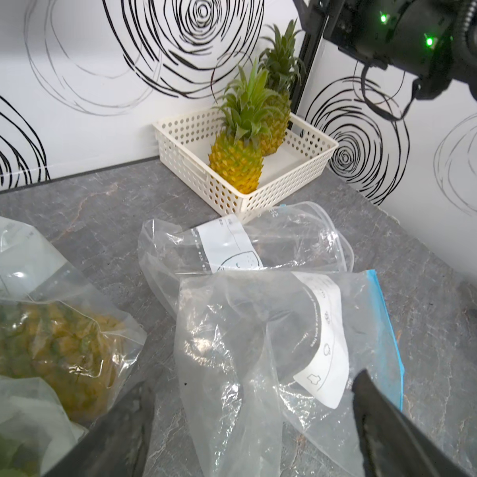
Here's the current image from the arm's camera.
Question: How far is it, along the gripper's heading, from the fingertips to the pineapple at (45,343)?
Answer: 3.9 in

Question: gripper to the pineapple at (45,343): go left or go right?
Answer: left

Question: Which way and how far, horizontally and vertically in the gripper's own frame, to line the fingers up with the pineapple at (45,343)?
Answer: 6.7 in to the left / 3.2 in down

